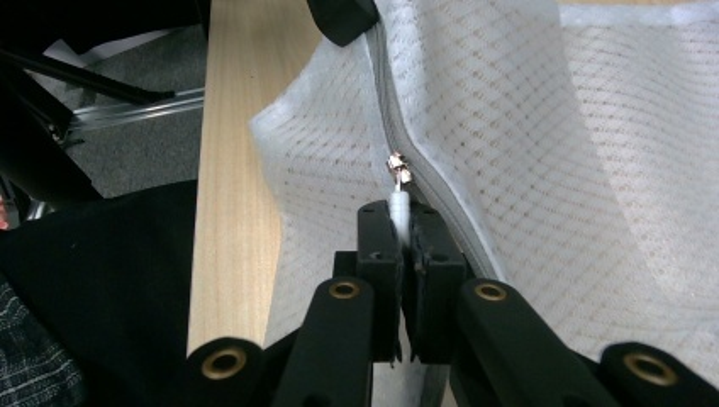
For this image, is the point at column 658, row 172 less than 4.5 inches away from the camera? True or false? False
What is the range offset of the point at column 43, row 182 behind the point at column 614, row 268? Around 8.7 inches
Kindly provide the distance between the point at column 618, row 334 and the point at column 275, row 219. Around 5.6 inches
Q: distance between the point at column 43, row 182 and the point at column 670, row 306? Around 18.9 inches
